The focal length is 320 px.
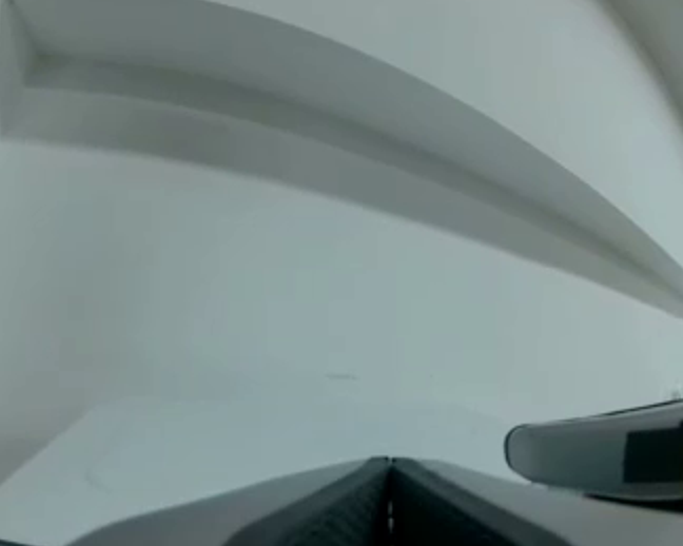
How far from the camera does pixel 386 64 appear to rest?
39.5 cm

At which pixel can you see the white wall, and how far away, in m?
(249, 249), 0.451 m

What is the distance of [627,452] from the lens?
0.072 metres

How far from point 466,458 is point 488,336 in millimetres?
252

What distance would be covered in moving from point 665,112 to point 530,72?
1.430 metres

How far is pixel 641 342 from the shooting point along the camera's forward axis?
35.54 inches

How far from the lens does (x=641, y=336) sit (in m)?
0.909

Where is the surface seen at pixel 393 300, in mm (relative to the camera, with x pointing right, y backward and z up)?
(85, -521, -45)

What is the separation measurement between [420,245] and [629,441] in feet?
1.631

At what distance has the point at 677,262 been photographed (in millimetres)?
826

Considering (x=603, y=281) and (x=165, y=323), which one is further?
(x=603, y=281)

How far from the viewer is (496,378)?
580mm

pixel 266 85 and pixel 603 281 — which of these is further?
pixel 603 281

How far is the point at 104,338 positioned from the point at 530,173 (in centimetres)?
78.0

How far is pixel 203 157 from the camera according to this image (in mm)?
445

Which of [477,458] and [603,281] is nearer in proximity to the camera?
[477,458]

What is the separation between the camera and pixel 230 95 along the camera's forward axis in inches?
18.47

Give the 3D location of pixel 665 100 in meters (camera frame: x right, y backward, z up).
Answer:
(1.738, -1.130, 1.045)
